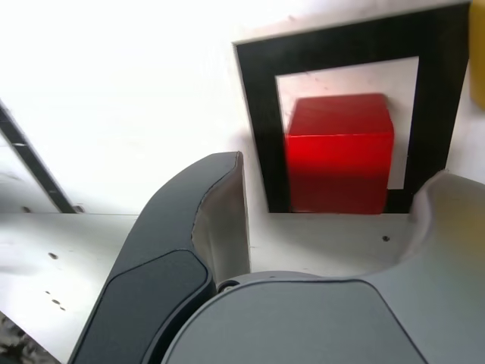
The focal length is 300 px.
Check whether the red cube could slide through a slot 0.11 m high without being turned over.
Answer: Yes
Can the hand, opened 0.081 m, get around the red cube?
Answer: Yes
